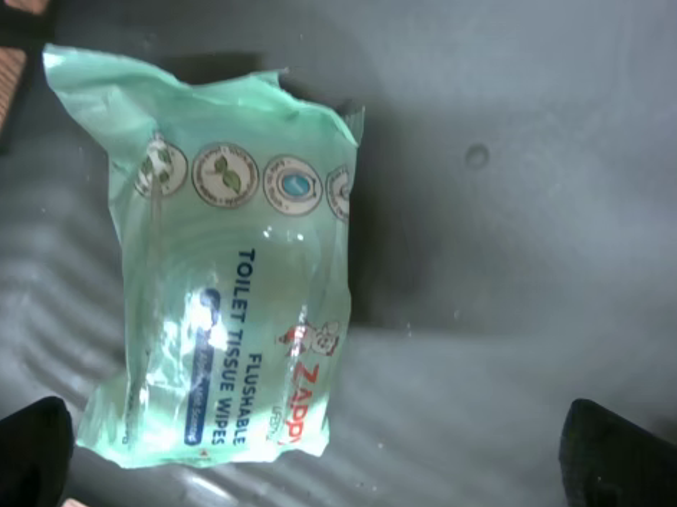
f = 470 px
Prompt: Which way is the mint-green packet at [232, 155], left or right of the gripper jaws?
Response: left

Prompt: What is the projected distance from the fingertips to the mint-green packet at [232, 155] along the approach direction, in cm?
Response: 3.2 centimetres

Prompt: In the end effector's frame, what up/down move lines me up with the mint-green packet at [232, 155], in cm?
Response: up 4.7 centimetres

